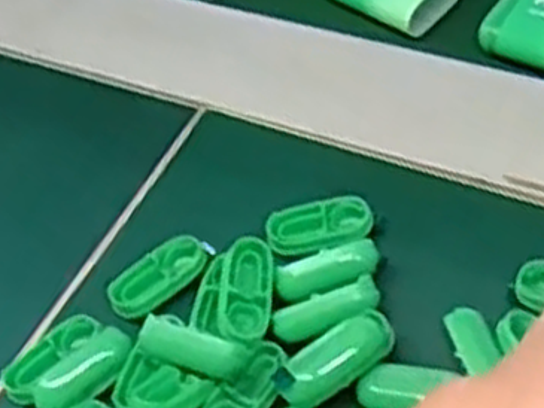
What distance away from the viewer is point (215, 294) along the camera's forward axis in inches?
13.51

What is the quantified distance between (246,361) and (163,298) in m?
0.047

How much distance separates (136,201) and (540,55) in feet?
0.502

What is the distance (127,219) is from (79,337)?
5.8 cm

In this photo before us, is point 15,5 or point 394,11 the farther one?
point 15,5

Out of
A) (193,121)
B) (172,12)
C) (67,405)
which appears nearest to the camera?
(67,405)

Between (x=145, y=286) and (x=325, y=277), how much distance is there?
0.062 meters

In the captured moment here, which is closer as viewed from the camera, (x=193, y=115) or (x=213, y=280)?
(x=213, y=280)

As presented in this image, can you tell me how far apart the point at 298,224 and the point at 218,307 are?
4.2cm

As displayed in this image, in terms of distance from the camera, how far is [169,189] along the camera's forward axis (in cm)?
41.2

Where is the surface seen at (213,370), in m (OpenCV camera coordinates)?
(-0.017, 0.048, 0.327)

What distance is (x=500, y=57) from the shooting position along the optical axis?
0.401 metres

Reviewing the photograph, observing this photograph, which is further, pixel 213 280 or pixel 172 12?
pixel 172 12

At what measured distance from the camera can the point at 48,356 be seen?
1.164ft

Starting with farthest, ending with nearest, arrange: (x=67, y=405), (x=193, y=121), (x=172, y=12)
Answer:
(x=172, y=12) → (x=193, y=121) → (x=67, y=405)

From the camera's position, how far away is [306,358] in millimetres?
318

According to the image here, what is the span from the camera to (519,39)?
39.4 centimetres

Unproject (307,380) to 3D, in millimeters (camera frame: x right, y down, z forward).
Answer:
(10, 49, 313)

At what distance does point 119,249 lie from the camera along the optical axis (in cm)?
39.9

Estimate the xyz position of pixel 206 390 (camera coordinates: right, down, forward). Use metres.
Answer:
(-0.019, 0.055, 0.330)

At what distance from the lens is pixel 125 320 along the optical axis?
363mm

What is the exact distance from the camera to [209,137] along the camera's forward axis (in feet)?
1.375

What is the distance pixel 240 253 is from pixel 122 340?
0.046 meters
